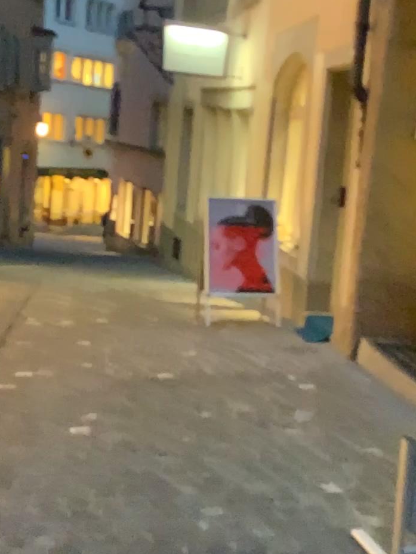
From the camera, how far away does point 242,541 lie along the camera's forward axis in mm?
3230

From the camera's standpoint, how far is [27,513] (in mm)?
3375

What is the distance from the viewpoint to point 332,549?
3.20m

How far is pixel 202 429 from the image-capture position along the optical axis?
14.8 feet

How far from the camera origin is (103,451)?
162 inches

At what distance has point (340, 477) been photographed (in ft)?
12.8
